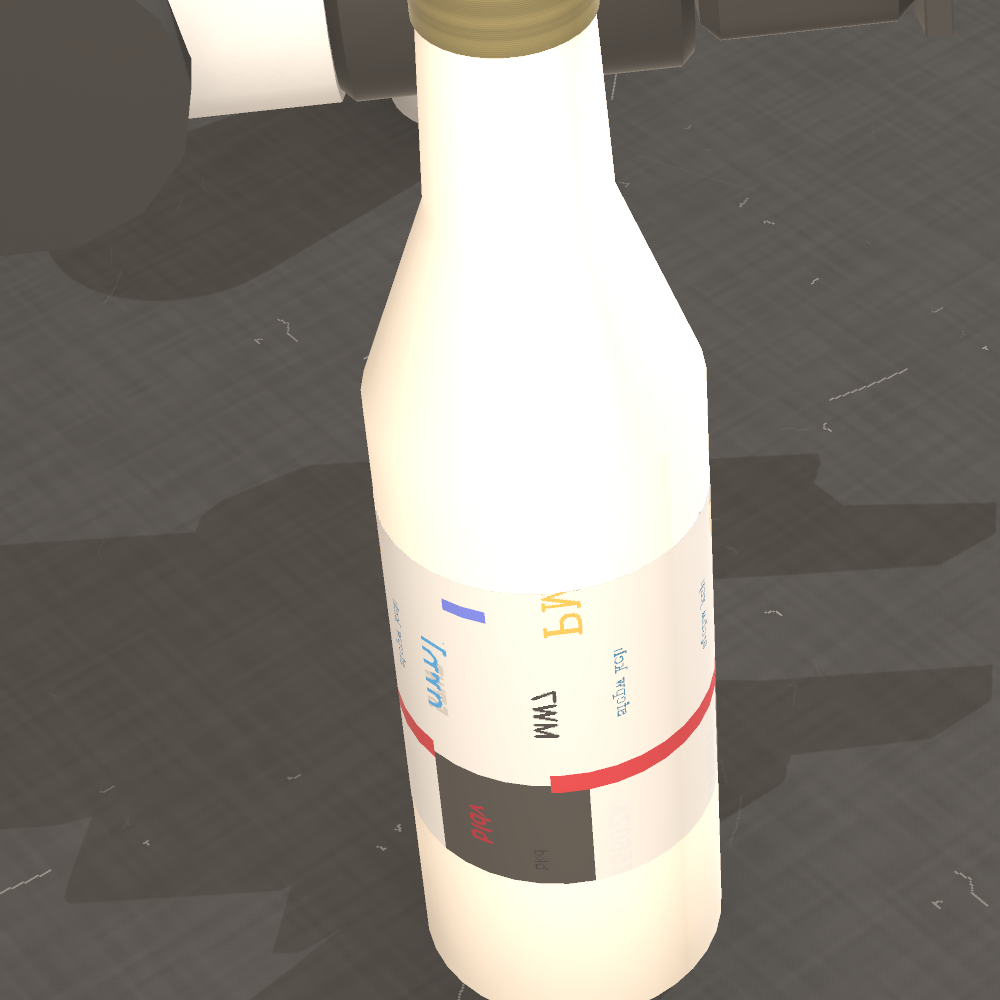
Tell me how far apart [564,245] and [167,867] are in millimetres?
201

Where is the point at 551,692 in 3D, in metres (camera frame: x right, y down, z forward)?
(0.009, 0.034, 0.535)

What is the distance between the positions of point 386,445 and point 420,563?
0.078 feet

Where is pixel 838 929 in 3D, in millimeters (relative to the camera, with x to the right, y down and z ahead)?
(68, 86, 608)

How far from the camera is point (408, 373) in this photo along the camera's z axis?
1.664 ft

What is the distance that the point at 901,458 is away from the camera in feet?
2.34

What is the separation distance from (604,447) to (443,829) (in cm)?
10.4

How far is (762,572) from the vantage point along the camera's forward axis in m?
0.69

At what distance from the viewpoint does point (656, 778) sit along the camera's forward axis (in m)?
0.56

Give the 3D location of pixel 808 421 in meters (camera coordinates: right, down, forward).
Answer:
(0.074, -0.019, 0.725)

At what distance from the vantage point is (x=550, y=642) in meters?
0.53

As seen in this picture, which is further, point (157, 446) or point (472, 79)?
point (157, 446)

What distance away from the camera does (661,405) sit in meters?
0.51

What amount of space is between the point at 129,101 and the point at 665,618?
7.33 inches

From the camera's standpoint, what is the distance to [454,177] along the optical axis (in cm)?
48.3

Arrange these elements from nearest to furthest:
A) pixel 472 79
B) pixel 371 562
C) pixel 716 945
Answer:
pixel 472 79 < pixel 716 945 < pixel 371 562

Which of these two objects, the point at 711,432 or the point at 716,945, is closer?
the point at 716,945

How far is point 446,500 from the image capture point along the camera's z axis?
51.1cm

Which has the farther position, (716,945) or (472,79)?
(716,945)

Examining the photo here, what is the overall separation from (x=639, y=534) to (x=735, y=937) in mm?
124

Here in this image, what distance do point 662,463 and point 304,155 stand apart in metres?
0.33

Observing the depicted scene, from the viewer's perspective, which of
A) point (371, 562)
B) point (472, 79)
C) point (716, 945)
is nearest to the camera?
point (472, 79)

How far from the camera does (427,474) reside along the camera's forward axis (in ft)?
1.67
